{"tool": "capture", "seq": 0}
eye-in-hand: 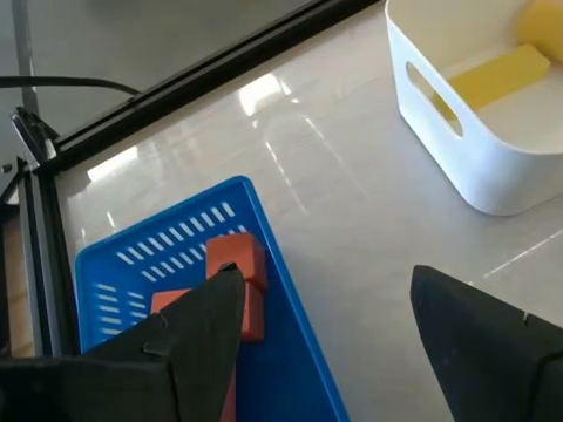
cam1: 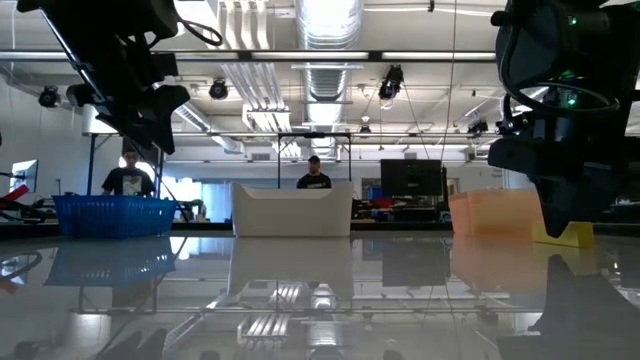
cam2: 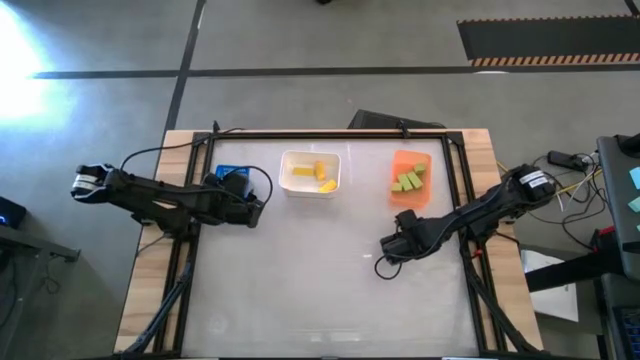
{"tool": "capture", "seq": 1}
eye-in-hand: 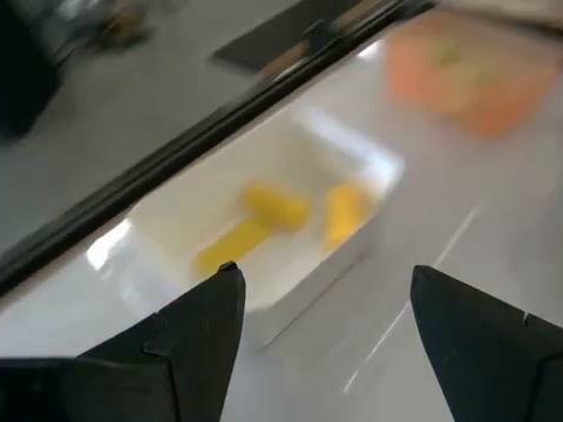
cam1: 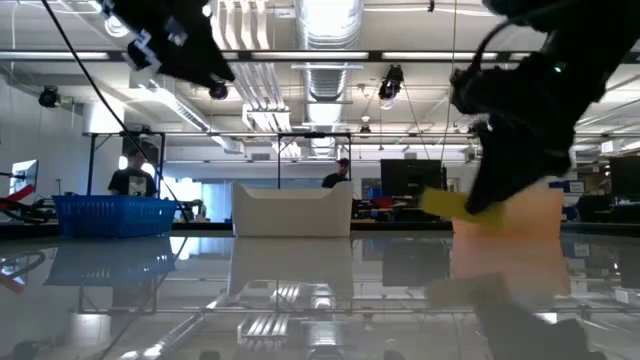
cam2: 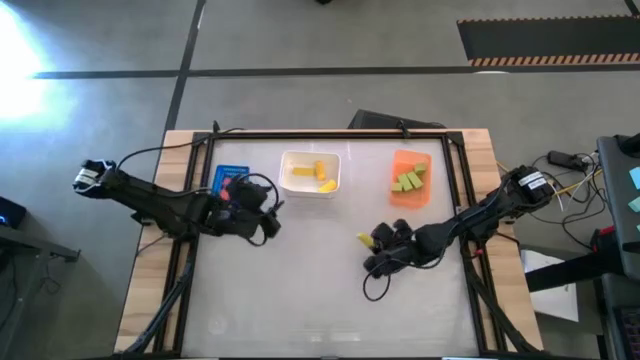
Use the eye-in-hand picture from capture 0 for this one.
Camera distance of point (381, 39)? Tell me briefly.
It's about 32.3 centimeters away.
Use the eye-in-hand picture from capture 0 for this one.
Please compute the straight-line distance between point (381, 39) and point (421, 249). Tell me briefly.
About 19.2 centimeters apart.
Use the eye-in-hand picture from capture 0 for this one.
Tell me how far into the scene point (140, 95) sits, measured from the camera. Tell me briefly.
About 34.2 centimeters from the camera.
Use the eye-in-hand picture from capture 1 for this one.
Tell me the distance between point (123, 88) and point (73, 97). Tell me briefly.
Straight line: 28.3 centimeters.
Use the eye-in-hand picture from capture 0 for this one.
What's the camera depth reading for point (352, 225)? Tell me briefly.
Looks like 25.4 centimeters.
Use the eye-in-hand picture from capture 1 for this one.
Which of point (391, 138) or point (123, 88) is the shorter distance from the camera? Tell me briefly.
Point (391, 138) is nearer.
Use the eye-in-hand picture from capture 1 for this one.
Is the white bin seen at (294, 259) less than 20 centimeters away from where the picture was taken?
No
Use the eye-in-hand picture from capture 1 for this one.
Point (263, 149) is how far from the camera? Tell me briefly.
Looks like 38.2 centimeters.
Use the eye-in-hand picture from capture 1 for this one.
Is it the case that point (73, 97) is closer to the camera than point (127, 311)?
No
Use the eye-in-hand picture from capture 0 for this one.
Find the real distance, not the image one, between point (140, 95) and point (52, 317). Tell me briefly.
It comes to 19.5 centimeters.
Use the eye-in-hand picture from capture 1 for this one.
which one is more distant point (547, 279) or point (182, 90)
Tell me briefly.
The farther one is point (182, 90).
